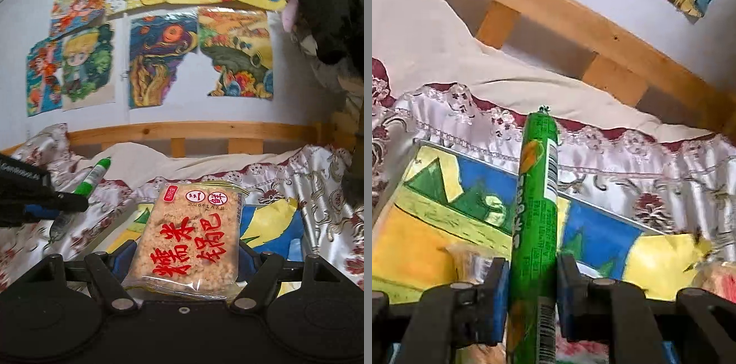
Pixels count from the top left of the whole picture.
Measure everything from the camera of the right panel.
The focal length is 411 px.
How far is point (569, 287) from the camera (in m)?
0.12
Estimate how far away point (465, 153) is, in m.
0.46
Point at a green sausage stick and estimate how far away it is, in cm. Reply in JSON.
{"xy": [536, 221], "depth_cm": 15.8}
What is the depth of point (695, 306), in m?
0.09
